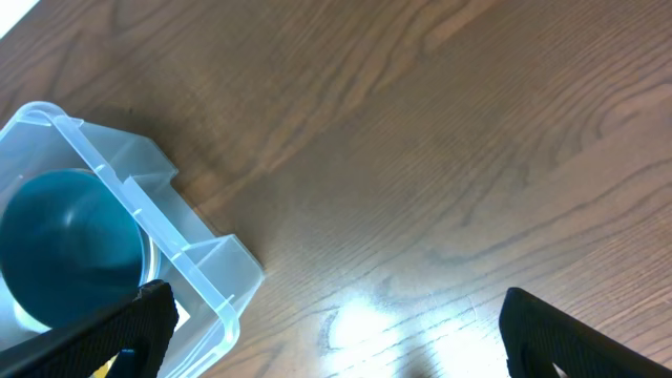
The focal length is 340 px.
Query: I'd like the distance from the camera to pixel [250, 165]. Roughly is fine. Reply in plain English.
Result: The depth is 40 cm.
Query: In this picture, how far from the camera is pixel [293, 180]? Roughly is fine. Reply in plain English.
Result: 40 cm.
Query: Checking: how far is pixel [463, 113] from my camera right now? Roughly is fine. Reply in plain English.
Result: Depth: 36 cm.
